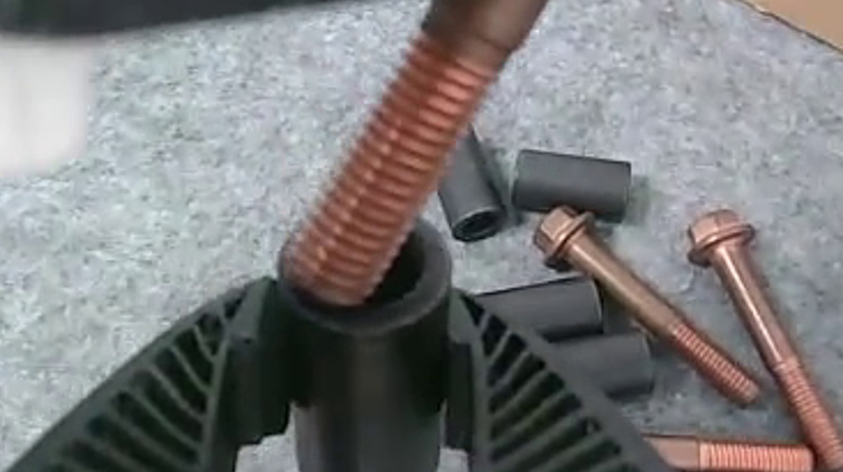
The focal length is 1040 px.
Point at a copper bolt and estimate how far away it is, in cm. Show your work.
Pixel: (567, 238)
Edges: (545, 216), (732, 400)
Size in the image = √((732 − 545)² + (400 − 216)²) = 262 px
Real size ≈ 7.1 cm
Distance = focal length × real size ÷ size in the image = 1040 × 7.1 ÷ 262 = 28.2 cm
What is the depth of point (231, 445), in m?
0.111
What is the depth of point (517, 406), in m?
0.108
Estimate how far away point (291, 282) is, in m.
0.119
